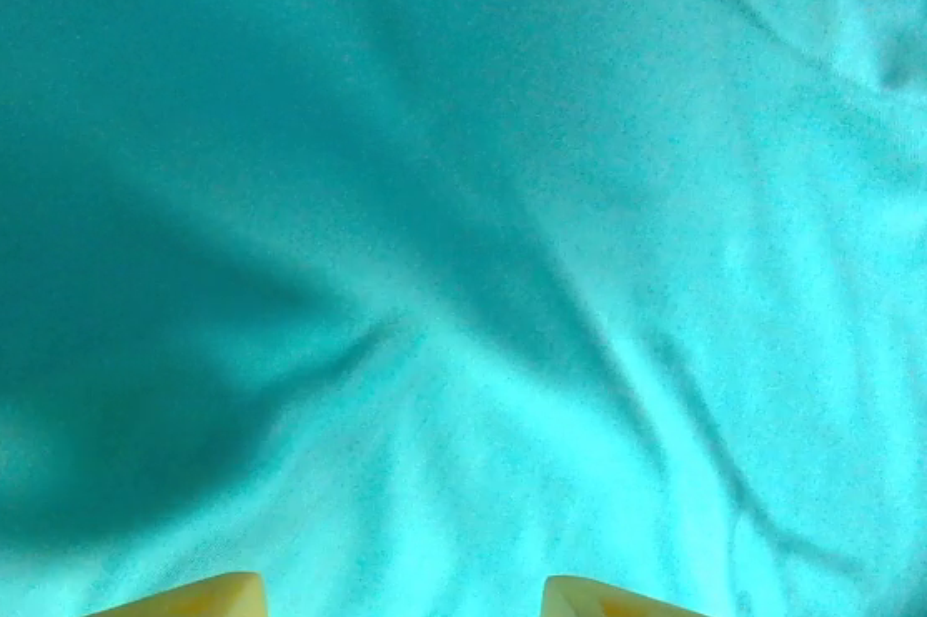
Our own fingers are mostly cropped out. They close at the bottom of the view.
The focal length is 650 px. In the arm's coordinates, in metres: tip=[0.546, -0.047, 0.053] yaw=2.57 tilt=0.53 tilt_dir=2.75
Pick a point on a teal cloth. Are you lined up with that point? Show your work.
Teal cloth: at (400, 295)
Where the gripper would land: (315, 497)
Error right in the image ~ 0.018 m
Error up in the image ~ 0.037 m
Image right, in the arm's axes = (cos(yaw), sin(yaw)) = (cos(2.57), sin(2.57)) = (-0.841, 0.541)
Image up, in the arm's axes = (-sin(yaw), cos(yaw)) = (-0.541, -0.841)
Move = error right * image right + error up * image up = 0.018 * (-0.841, 0.541) + 0.037 * (-0.541, -0.841) = (-0.035, -0.021) m
Goal = tip + move = (0.546, -0.047) + (-0.035, -0.021) = (0.511, -0.068) m
Length of the move = sqrt((-0.035)**2 + (-0.021)**2) = 0.041 m
Lined up (within 0.02 m)? 0.041 >= 0.02, so no
